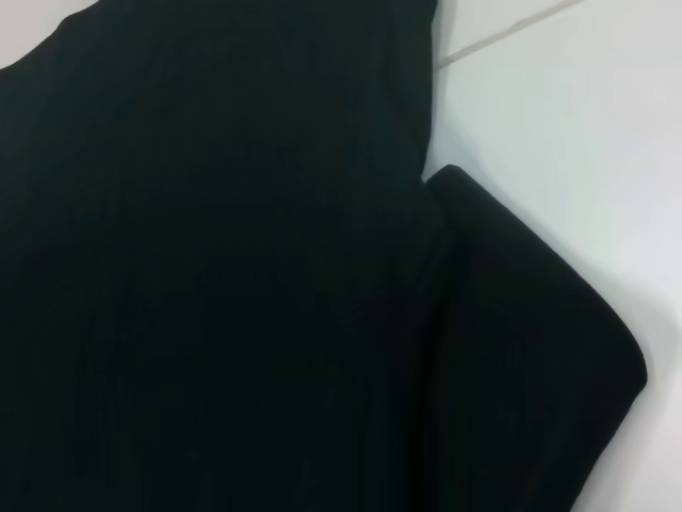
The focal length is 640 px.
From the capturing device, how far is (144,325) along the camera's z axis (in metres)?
0.349

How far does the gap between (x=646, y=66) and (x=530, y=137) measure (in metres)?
0.050

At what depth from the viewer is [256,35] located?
43.4cm

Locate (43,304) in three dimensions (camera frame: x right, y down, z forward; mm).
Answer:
(-195, 30, 419)

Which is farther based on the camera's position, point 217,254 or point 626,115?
point 217,254

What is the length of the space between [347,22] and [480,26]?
0.292 feet

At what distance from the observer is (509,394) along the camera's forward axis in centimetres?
21.8

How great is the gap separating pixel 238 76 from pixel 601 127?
0.821 feet

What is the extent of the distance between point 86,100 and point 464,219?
0.401m

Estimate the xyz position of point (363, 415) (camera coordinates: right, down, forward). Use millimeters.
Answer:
(6, 60, 246)

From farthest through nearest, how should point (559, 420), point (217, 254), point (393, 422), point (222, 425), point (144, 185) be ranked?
point (144, 185), point (217, 254), point (222, 425), point (393, 422), point (559, 420)

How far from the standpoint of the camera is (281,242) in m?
0.319

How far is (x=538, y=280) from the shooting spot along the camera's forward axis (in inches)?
9.08

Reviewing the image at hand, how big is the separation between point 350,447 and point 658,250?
0.129 meters

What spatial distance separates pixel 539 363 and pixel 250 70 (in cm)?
28.2

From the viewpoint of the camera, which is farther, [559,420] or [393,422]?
[393,422]

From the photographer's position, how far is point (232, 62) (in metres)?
0.435

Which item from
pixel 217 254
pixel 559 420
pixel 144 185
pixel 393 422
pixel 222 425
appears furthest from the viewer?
pixel 144 185

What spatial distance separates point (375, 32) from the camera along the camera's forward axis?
0.351m

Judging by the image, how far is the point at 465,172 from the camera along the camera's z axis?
0.275 m

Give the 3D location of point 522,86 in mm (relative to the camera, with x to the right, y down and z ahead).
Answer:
(77, -75, 283)

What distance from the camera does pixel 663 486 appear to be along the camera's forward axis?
0.601ft

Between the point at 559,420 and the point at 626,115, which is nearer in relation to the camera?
the point at 559,420
